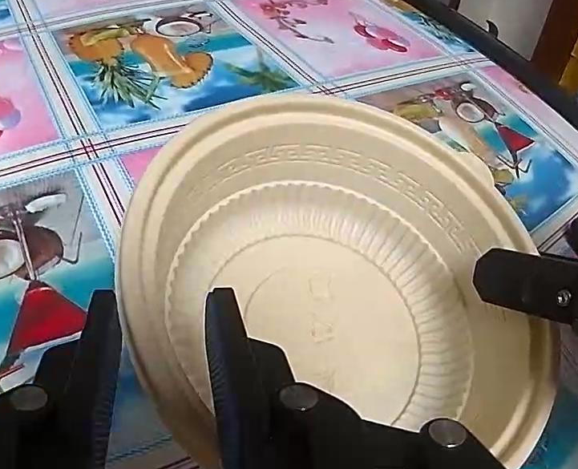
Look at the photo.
Depth-wise, of the spot at [357, 313] and the spot at [136, 62], the nearer is the spot at [357, 313].
The segment joining the spot at [348, 71] and the spot at [357, 313] has a length of 19.3 centimeters.
Seen from the camera, the spot at [507, 143] lies further off than the spot at [223, 236] by about 13.1 centimeters.
The z-distance from the camera to the spot at [348, 71] is 31.6 centimeters.
The distance between the camera and the spot at [305, 393] comes out to 8.7 centimeters.
The camera depth at the spot at [404, 397] is 16.5 centimeters.
